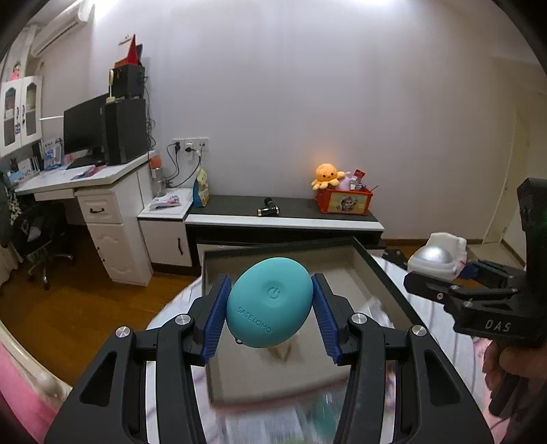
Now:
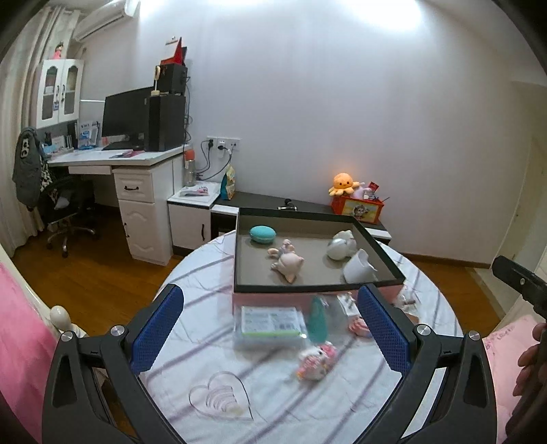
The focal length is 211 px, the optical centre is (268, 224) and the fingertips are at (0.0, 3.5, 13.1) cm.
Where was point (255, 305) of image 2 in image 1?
[242, 412]
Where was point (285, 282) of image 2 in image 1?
[277, 361]
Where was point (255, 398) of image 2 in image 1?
out of view
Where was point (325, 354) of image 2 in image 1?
out of view
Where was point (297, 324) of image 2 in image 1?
[299, 431]
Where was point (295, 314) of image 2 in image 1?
[295, 416]
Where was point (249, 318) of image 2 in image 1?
[236, 432]
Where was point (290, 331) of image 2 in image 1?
[291, 441]
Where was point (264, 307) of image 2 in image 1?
[254, 413]
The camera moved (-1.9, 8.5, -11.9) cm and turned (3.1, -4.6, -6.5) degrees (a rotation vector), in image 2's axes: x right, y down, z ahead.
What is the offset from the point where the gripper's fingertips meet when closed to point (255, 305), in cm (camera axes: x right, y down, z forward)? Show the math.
Match in image 1: (242, 412)
Lens distortion: too large to triangulate
Estimated depth ≈ 25.8 cm
Right of the camera ≈ -1.6 cm
Down from the camera ≈ 10.4 cm
Offset = (right, down, depth) - fingertips = (-1.6, 10.4, 25.8) - (0.0, 3.5, 13.1) = (-1.6, 6.9, 12.7) cm
Would the fingertips close on that exact spot? no
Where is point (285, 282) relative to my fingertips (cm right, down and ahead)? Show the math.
Match in image 1: (277, 361)
Lens distortion: too large to triangulate
Estimated depth ≈ 33.7 cm
Right of the camera ≈ 2.9 cm
Down from the camera ≈ 9.5 cm
Offset = (right, down, depth) - fingertips = (2.9, 9.5, 33.7) - (0.0, 3.5, 13.1) = (2.9, 6.0, 20.6) cm
Would the fingertips close on that exact spot? no
